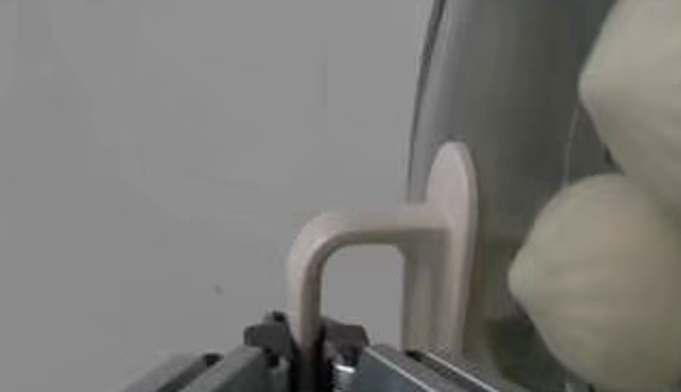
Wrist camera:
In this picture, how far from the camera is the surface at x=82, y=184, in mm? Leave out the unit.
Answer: 520
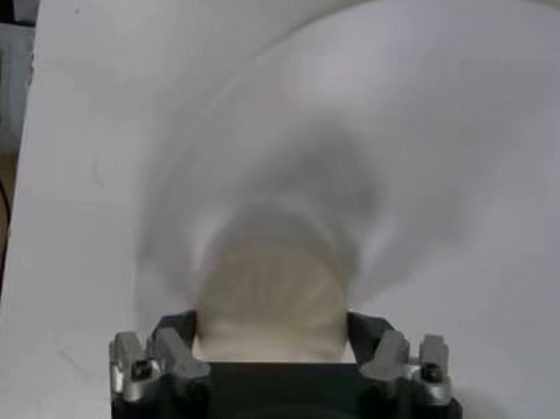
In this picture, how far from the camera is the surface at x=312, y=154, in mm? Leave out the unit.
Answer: 233
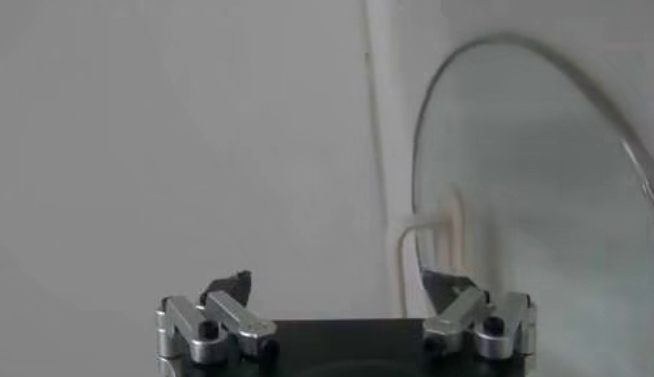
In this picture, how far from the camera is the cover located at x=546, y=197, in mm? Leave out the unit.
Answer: 222
